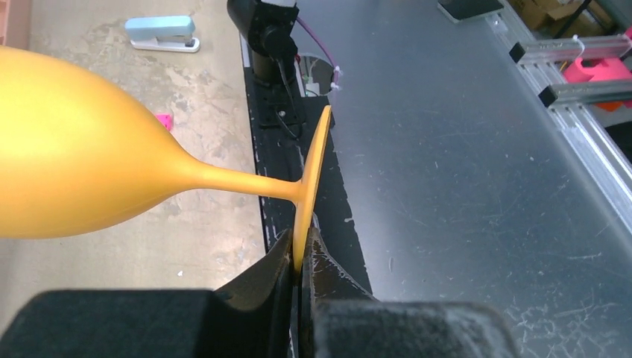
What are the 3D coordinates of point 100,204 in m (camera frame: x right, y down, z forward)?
(-0.082, 0.008, 0.118)

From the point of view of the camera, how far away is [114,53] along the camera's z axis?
0.506 meters

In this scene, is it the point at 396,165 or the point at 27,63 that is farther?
the point at 396,165

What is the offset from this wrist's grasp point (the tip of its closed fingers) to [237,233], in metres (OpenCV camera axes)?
(-0.094, 0.037, 0.242)

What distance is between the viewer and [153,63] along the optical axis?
0.507m

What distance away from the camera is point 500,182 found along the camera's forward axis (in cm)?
47.0

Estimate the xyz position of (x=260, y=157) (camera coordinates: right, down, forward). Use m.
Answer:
(-0.083, -0.034, 0.444)

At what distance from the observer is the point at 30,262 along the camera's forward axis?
13.60 inches

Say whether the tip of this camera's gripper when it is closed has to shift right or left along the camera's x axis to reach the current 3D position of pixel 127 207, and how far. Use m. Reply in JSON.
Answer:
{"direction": "left", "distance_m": 0.069}

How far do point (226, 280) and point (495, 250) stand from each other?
13.40 inches

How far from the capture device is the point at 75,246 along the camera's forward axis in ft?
1.176

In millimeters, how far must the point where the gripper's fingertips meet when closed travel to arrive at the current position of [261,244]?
254

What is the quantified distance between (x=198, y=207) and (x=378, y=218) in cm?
23.0

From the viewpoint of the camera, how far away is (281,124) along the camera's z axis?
454 mm

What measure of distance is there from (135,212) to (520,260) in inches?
17.65

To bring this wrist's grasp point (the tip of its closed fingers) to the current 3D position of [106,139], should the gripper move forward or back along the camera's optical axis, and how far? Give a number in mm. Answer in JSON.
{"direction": "back", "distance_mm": 34}

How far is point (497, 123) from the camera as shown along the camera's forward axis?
0.530 meters

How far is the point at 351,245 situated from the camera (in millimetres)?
394

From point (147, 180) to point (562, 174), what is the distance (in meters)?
0.578

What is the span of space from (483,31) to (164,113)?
2.061 feet

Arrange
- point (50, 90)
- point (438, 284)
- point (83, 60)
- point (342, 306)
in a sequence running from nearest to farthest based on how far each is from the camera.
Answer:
point (342, 306) < point (50, 90) < point (438, 284) < point (83, 60)

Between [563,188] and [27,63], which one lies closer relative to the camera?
[27,63]

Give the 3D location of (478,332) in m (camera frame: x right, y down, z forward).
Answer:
(0.016, 0.015, 0.032)

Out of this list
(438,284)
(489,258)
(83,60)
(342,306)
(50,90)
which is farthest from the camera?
(83,60)

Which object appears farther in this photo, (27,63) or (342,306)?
(27,63)

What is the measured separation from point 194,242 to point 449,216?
0.329m

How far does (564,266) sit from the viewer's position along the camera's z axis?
417 millimetres
